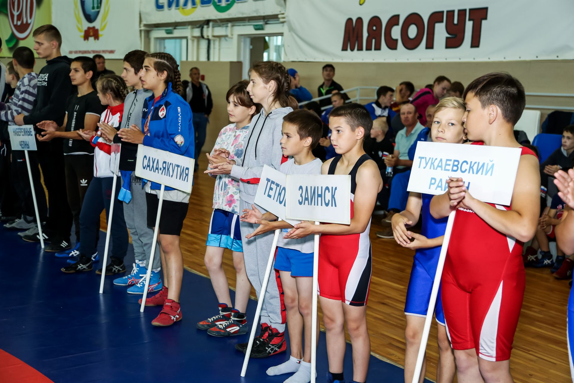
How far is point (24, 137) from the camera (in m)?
4.539
